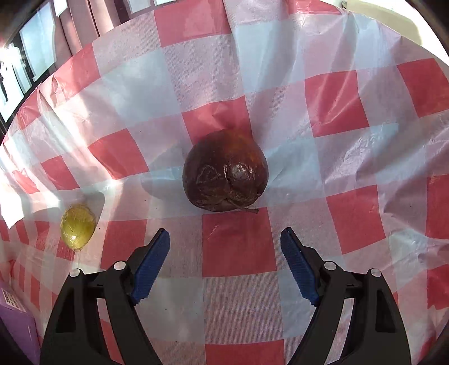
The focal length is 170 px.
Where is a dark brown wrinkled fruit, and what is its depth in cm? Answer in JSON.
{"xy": [225, 173], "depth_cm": 10.5}
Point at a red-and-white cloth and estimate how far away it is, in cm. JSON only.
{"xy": [343, 104], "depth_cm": 11.0}
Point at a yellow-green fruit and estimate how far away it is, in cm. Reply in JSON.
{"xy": [78, 219], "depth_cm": 14.4}
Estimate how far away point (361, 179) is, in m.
0.12
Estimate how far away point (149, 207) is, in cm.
16.3
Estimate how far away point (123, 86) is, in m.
0.10
